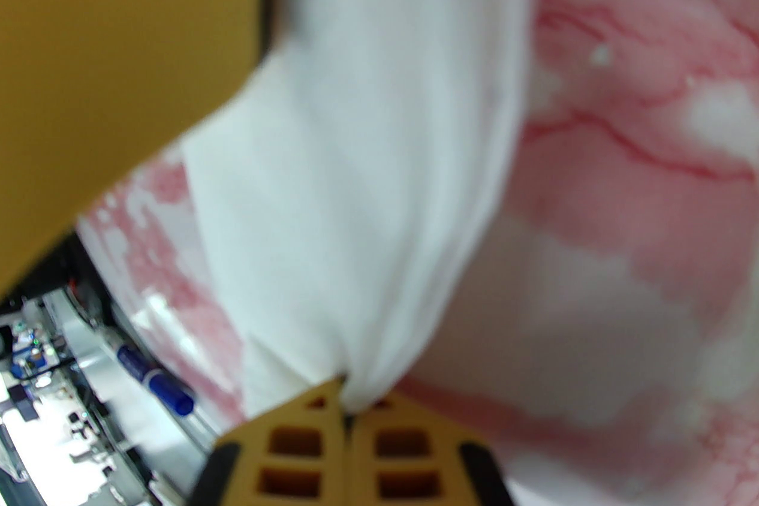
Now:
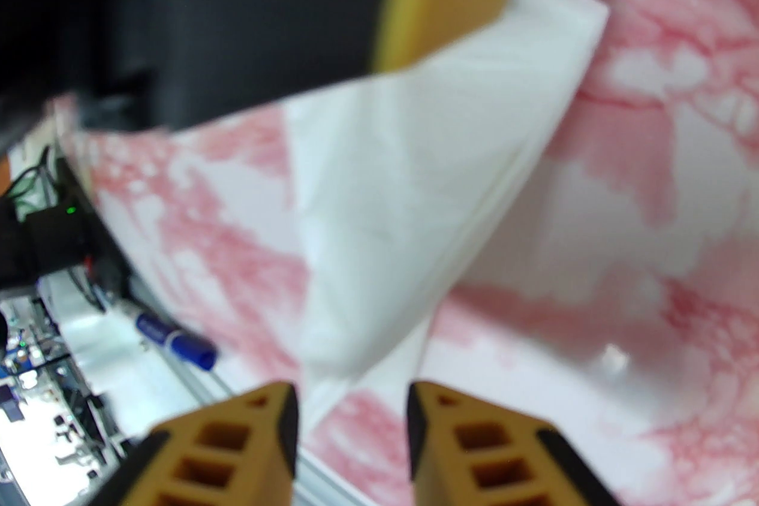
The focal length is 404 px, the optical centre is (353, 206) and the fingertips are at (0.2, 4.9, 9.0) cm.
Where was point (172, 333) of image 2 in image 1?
[151, 372]
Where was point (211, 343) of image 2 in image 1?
[189, 386]
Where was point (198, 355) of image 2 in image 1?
[175, 399]
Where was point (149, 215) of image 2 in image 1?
[117, 248]
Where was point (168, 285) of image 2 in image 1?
[142, 321]
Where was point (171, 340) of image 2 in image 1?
[149, 380]
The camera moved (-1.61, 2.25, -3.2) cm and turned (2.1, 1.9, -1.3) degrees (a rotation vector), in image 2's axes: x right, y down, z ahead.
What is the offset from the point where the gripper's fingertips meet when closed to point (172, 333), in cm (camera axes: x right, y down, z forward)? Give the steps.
Same point in image 1: (151, 372)
Lens distortion: too large to triangulate
Depth by eye ≈ 22.3 cm
Right of the camera ≈ -11.3 cm
Down from the camera ≈ 8.0 cm
Offset = (right, down, depth) − fingertips = (-11.3, 8.0, 22.3) − (0.2, 4.9, 9.0) = (-11.5, 3.1, 13.3) cm
If I closed now, would that point be between the fingertips? no
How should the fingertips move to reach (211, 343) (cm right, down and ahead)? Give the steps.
Same point in image 1: (189, 386)
Lens distortion: too large to triangulate
Depth by eye ≈ 21.4 cm
Right of the camera ≈ -8.3 cm
Down from the camera ≈ 8.1 cm
Offset = (right, down, depth) − fingertips = (-8.3, 8.1, 21.4) − (0.2, 4.9, 9.0) = (-8.5, 3.2, 12.4) cm
If I closed now, would that point be between the fingertips? no
